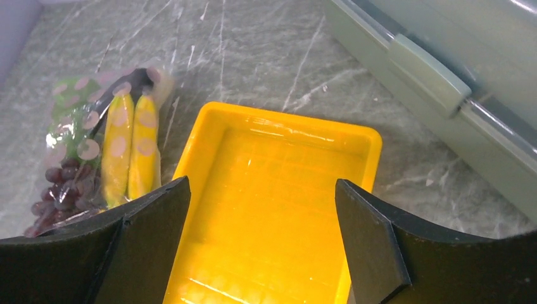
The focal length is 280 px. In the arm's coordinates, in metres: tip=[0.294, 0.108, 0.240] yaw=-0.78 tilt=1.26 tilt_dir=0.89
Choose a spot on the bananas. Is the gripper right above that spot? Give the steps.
Bananas: at (130, 152)
Where the gripper would land: (321, 227)
Gap right in the picture ≈ -0.227 m
Gap up in the picture ≈ 0.090 m
Picture right, in the arm's axes = (cos(yaw), sin(yaw)) = (cos(-0.78), sin(-0.78)) = (0.711, -0.703)
Picture up, in the arm's axes = (-sin(yaw), cos(yaw)) = (0.703, 0.711)
Move = gap right × picture right + gap up × picture up = -0.227 × (0.711, -0.703) + 0.090 × (0.703, 0.711) = (-0.098, 0.224) m
New position = tip + move = (0.294, 0.108) + (-0.098, 0.224) = (0.196, 0.332) m
Distance to move = √((-0.098)² + 0.224²) = 0.244 m
Lined up (within 0.02 m)? 0.244 ≥ 0.02, so no
